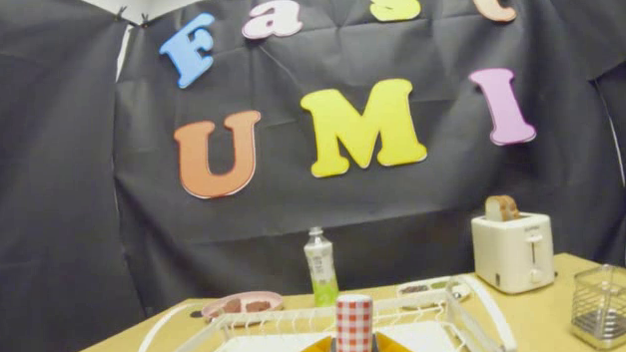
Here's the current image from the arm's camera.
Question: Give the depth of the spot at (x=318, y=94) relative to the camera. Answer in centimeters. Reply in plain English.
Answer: The depth of the spot at (x=318, y=94) is 98.5 centimeters.

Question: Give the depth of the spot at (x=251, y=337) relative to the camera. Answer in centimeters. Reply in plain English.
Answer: The depth of the spot at (x=251, y=337) is 48.0 centimeters.

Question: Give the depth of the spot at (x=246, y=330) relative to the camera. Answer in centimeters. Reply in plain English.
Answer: The depth of the spot at (x=246, y=330) is 51.1 centimeters.

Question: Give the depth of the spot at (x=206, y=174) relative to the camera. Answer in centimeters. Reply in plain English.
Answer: The depth of the spot at (x=206, y=174) is 99.7 centimeters.

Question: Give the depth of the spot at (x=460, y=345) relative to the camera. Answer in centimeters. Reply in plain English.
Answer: The depth of the spot at (x=460, y=345) is 34.2 centimeters.

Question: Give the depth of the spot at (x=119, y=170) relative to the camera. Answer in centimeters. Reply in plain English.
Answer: The depth of the spot at (x=119, y=170) is 102.7 centimeters.

